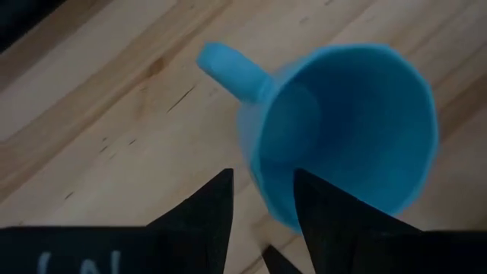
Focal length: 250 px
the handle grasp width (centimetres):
1.5
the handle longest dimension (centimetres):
3.3
